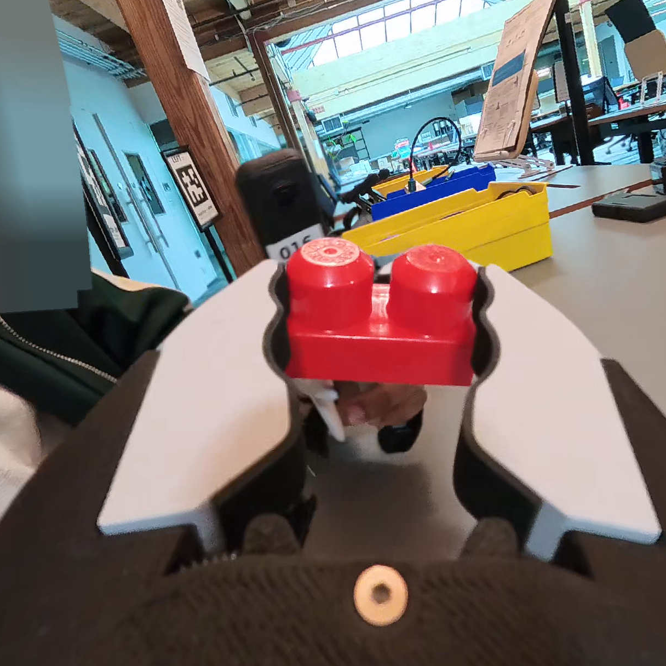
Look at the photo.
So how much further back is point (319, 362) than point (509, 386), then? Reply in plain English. With point (509, 386) set to zero depth, point (319, 362) sits at 57 mm.
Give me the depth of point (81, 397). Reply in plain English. Point (81, 397) sits 341 mm from the camera.
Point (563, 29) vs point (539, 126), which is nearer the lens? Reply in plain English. Out of point (563, 29) and point (539, 126), closest to the camera is point (563, 29).
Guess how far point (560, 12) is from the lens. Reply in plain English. The distance between the lens and point (560, 12) is 1311 mm.
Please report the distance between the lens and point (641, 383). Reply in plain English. By my estimate, point (641, 383) is 289 mm from the camera.
